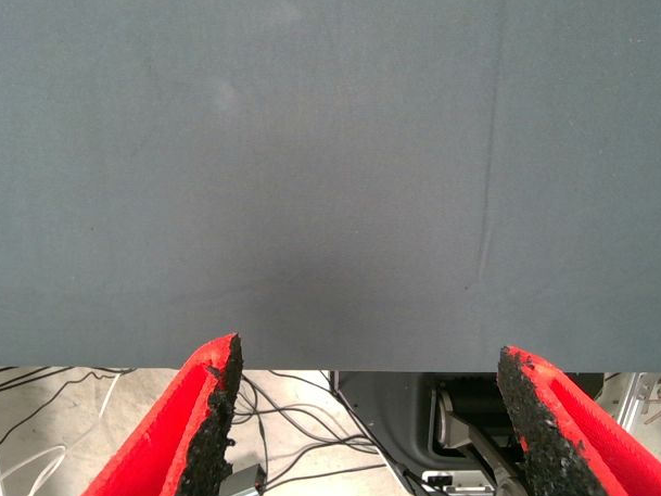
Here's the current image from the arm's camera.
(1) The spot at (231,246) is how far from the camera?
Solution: approx. 28.3 cm
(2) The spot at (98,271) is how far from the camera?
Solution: approx. 28.6 cm
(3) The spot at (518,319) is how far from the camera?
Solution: approx. 29.6 cm
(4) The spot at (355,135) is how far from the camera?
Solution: approx. 26.7 cm
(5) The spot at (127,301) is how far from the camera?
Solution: approx. 29.1 cm
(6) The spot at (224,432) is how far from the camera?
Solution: approx. 8.0 cm
